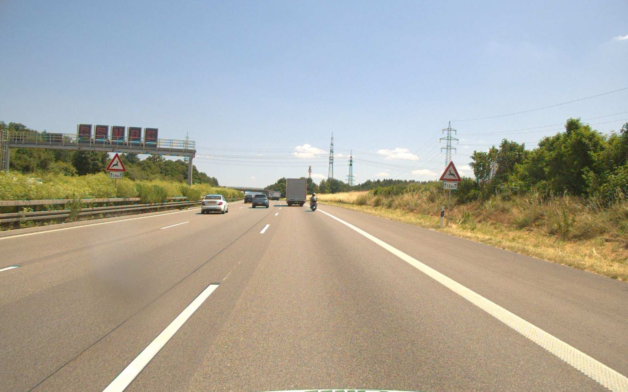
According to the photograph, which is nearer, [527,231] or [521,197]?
[527,231]

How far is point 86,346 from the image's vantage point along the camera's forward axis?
5.31m

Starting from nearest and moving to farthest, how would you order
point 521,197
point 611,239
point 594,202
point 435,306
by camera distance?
point 435,306 < point 611,239 < point 594,202 < point 521,197

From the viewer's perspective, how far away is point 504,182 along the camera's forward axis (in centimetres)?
3063

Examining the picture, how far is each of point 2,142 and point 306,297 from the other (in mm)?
63580

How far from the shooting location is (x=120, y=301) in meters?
7.57

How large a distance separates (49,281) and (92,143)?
5786 cm

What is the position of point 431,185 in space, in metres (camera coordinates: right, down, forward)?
(10.25, -0.87, 46.47)

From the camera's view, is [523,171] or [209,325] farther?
[523,171]

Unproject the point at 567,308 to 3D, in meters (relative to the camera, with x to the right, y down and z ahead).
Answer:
(3.49, 1.48, 7.32)

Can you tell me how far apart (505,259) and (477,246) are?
3.30 metres

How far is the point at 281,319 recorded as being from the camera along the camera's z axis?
651 cm

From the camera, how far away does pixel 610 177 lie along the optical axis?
19.6 meters

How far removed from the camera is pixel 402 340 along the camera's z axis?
558 centimetres

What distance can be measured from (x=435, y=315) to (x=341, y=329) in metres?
1.42

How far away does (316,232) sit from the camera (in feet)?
69.0

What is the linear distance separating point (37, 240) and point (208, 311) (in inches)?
501

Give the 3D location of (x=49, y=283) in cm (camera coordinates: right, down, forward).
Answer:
(-447, 141, 906)

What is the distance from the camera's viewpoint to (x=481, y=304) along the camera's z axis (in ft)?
24.4

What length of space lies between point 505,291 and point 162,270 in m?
6.37

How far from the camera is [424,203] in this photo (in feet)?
130

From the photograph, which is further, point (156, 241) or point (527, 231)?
point (527, 231)

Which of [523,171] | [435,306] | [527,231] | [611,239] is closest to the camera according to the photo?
[435,306]
